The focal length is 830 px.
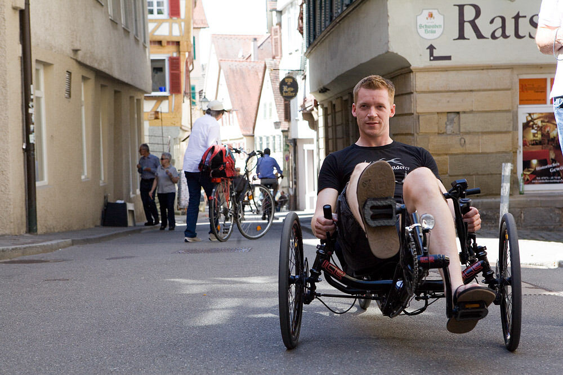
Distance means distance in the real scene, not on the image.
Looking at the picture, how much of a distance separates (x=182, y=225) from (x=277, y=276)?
50.1 ft

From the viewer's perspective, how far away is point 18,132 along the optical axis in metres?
11.6

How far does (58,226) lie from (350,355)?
412 inches

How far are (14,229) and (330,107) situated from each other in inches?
544

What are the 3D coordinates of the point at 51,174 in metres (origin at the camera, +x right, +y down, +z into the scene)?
(-3.80, -0.21, 13.63)

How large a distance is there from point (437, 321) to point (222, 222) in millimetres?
6210

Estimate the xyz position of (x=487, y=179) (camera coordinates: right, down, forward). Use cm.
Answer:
(350, -13, 1401)

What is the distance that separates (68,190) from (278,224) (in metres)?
5.52

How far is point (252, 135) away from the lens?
61.9 metres

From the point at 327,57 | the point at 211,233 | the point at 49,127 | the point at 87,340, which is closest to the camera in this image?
the point at 87,340

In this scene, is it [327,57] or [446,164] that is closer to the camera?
[446,164]

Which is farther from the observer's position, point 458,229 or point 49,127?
point 49,127

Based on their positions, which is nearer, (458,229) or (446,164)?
(458,229)

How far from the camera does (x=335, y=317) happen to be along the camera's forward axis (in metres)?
5.23

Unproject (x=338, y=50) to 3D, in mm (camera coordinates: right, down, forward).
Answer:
(1252, -3028, 18266)

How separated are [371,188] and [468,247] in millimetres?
846

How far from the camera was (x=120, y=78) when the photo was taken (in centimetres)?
2011

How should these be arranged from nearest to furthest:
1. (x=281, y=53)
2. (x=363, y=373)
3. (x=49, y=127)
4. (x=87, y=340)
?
1. (x=363, y=373)
2. (x=87, y=340)
3. (x=49, y=127)
4. (x=281, y=53)

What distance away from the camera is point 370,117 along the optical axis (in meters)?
4.52

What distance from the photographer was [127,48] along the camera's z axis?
69.6 feet

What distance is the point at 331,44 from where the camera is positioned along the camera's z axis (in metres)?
19.2

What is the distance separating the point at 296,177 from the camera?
1614 inches

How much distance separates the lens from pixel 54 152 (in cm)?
1388
